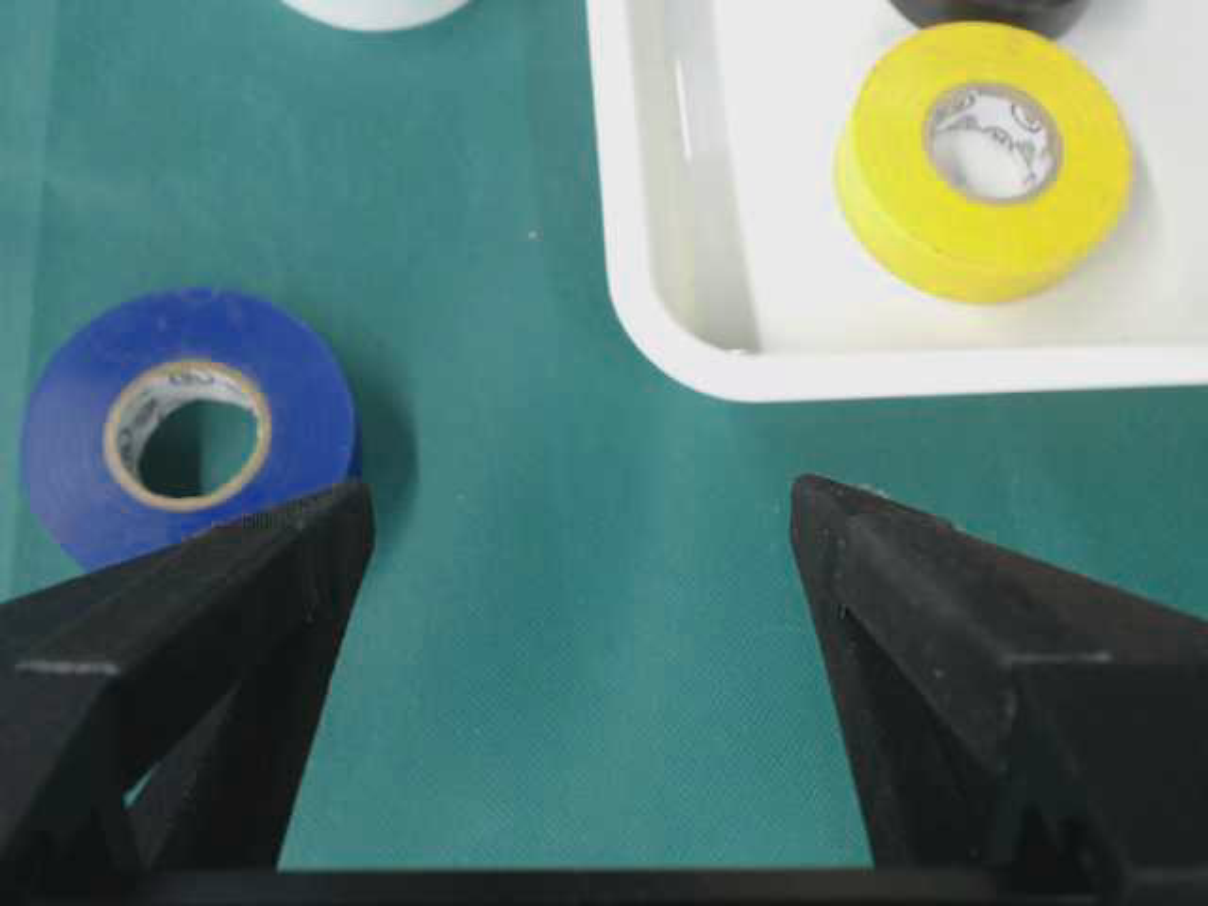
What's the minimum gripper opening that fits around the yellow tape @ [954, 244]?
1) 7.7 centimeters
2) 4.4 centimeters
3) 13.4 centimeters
1) 7.7 centimeters
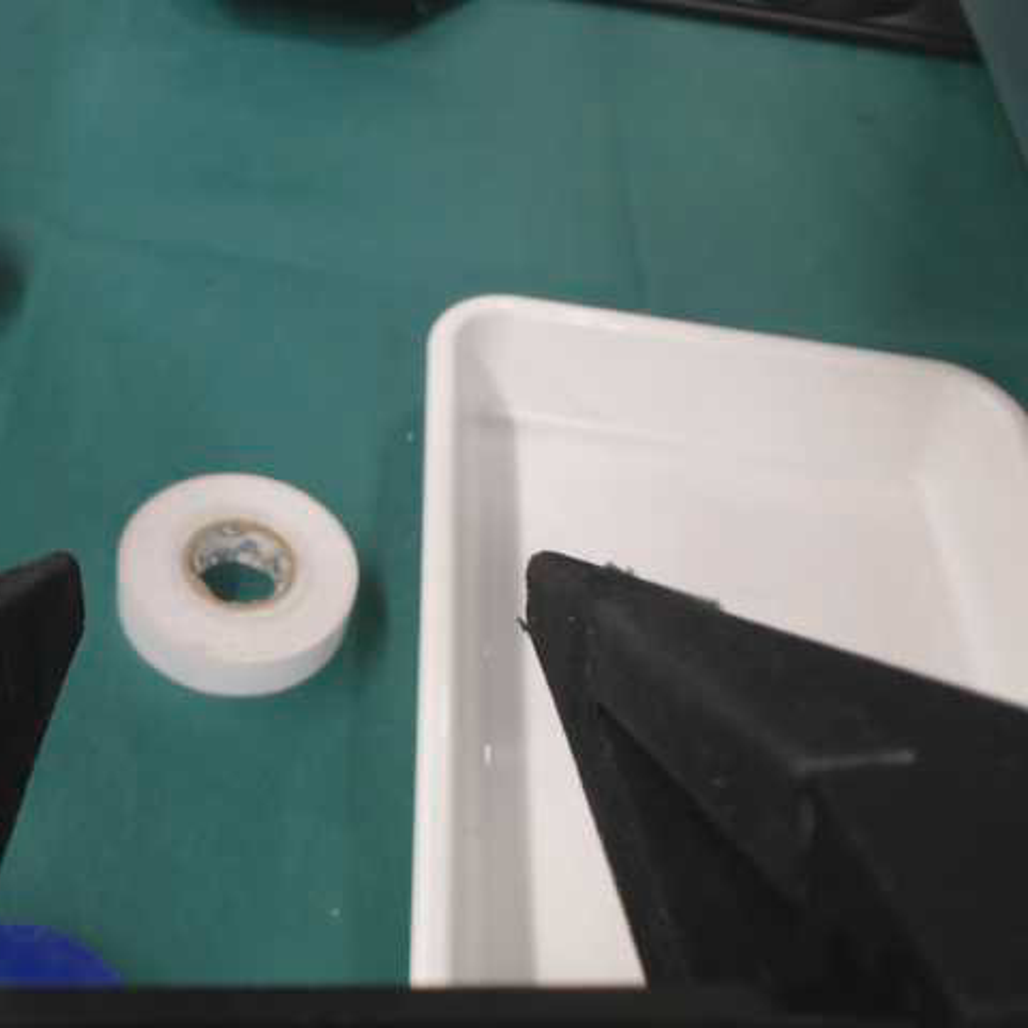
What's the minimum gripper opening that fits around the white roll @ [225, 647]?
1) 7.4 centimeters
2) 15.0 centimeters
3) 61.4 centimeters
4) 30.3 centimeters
1) 7.4 centimeters
